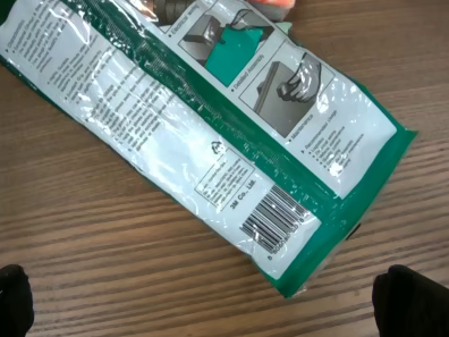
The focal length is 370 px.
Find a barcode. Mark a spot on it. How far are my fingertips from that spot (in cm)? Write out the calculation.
Where the fingertips would meet: at (205, 284), depth ≈ 9.5 cm
Barcode: at (277, 217), depth ≈ 23.1 cm
Ahead = object depth − fingertip depth = 23.1 − 9.5 = 13.6 cm
Right of the fingertips ≈ 4.4 cm
Down from the fingertips ≈ 0.6 cm
Straight-line distance = √(ahead² + right² + down²) = √(13.6² + 4.4² + 0.6²) = 14.3 cm
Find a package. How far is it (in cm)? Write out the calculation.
Pixel: (264, 140)
Opposite edges: (119, 152), (243, 1)
Size in pixels = √((243 − 119)² + (152 − 1)²) = 195 px
Physical size ≈ 11.9 cm
Distance from the camera = focal length × physical size ÷ size in pixels = 370 × 11.9 ÷ 195 = 22.6 cm
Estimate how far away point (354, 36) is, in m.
0.283
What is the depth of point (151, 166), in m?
0.225
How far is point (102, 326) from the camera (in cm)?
24.5
